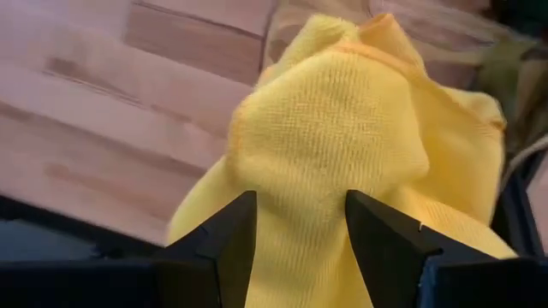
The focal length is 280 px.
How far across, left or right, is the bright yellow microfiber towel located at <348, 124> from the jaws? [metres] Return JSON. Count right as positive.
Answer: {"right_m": 0.018}
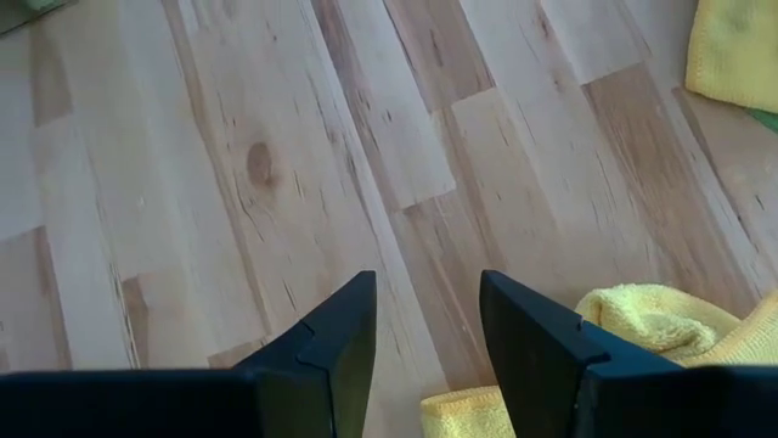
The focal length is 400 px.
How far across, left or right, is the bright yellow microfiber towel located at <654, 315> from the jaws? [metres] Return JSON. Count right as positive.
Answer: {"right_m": 0.110}
